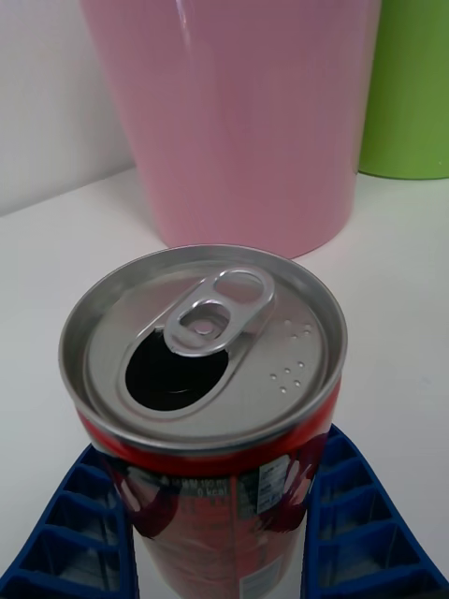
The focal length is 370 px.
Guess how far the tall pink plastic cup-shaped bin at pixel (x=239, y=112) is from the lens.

The depth of the tall pink plastic cup-shaped bin at pixel (x=239, y=112) is 17.0 cm.

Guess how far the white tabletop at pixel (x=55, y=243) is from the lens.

The depth of the white tabletop at pixel (x=55, y=243) is 29.3 cm.

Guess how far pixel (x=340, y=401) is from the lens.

The depth of pixel (x=340, y=401) is 16.2 cm.

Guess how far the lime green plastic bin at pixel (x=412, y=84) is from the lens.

The depth of the lime green plastic bin at pixel (x=412, y=84) is 23.8 cm.

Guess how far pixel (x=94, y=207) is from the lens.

The depth of pixel (x=94, y=207) is 32.7 cm.

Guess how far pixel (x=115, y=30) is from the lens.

The depth of pixel (x=115, y=30) is 15.8 cm.

